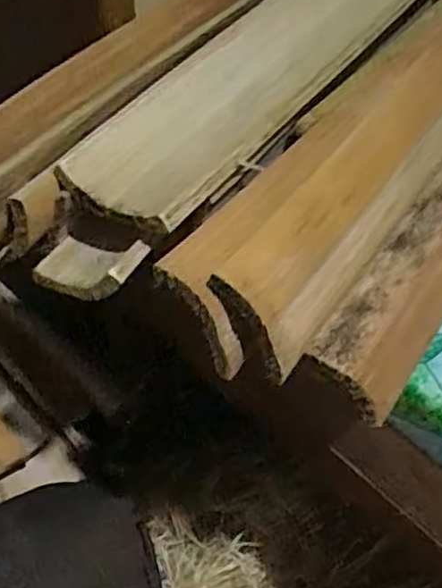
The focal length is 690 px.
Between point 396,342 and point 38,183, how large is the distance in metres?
0.207

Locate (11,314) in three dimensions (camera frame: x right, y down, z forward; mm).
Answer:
(-203, 20, 654)

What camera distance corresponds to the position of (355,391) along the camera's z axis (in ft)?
1.167

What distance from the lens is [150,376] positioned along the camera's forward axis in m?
0.686

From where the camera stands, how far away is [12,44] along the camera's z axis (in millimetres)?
713

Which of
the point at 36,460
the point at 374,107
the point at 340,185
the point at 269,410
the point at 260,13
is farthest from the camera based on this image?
the point at 269,410

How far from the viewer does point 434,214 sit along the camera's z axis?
1.499 feet

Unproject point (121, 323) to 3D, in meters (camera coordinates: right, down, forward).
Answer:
(-0.097, 0.030, 0.661)

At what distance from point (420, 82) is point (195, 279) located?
0.772ft

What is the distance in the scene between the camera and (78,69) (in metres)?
0.405

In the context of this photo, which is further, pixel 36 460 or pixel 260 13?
pixel 36 460

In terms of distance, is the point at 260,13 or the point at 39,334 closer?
the point at 260,13

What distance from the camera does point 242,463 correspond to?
0.722m

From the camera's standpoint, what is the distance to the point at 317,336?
365 millimetres

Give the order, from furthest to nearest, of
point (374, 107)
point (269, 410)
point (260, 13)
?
point (269, 410) → point (260, 13) → point (374, 107)

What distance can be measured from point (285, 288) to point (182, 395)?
383 mm

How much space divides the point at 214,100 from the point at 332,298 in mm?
141

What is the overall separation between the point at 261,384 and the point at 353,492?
154 mm

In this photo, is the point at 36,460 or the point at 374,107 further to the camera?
the point at 36,460

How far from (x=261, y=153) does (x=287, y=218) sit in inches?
2.45

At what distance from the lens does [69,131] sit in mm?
377

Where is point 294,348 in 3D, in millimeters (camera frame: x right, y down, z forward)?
(36, 28, 344)

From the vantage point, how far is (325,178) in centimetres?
38.1
